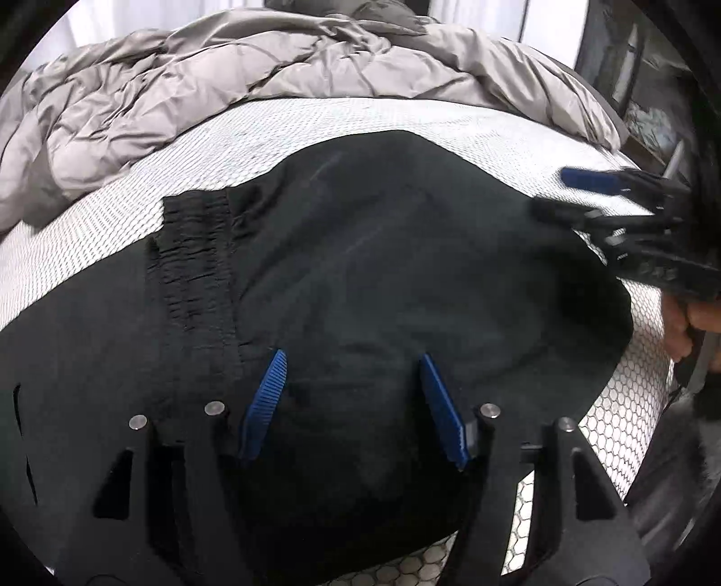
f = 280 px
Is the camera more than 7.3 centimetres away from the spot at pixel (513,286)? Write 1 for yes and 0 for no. 1
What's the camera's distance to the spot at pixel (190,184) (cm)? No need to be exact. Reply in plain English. Along the camera's viewing axis, the spot at pixel (190,184) is 26 centimetres out.
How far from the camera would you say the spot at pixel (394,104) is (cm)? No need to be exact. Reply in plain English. The camera is separated from the spot at pixel (394,104) by 44 centimetres.
